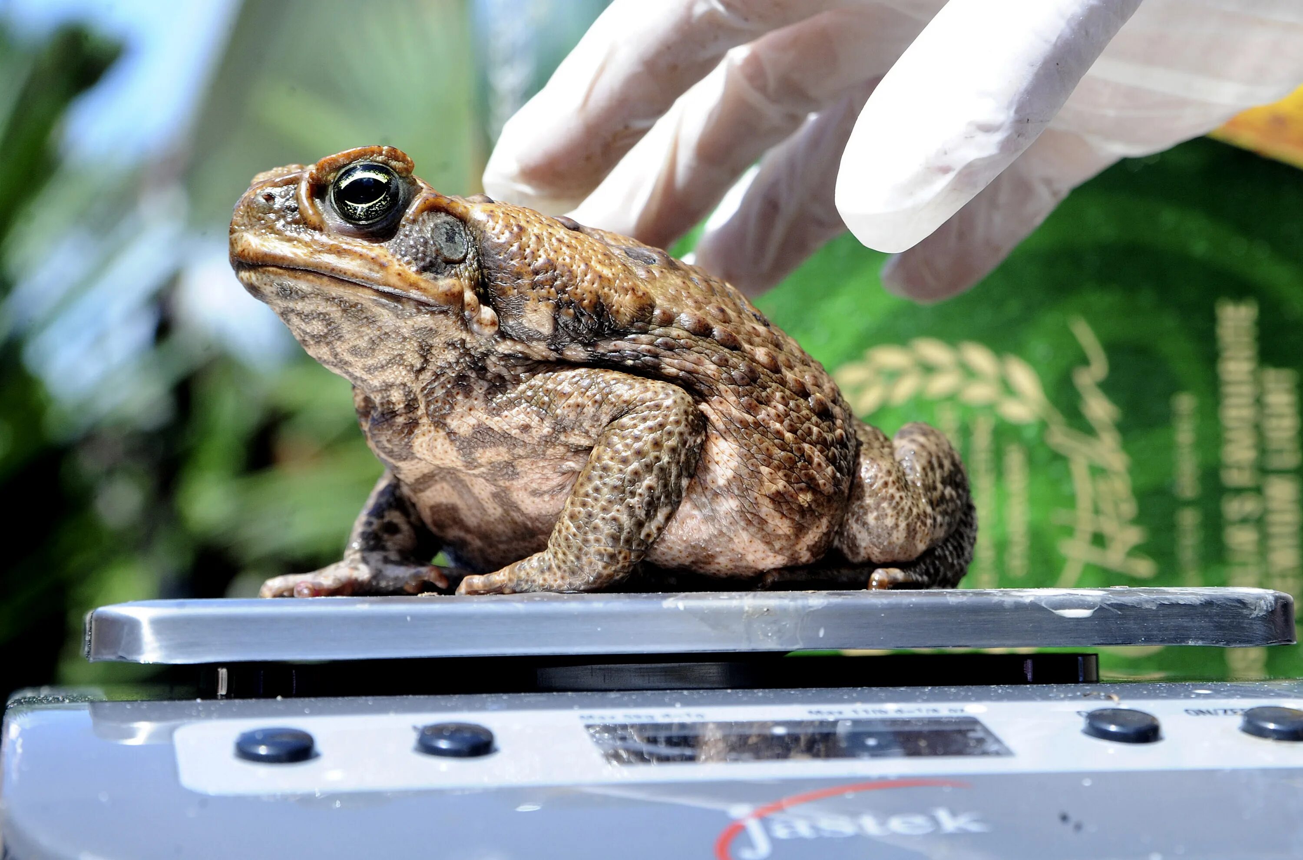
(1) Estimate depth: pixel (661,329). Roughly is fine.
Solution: About 25cm.
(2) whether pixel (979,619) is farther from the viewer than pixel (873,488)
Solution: No.
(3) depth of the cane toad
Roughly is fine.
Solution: About 24cm.
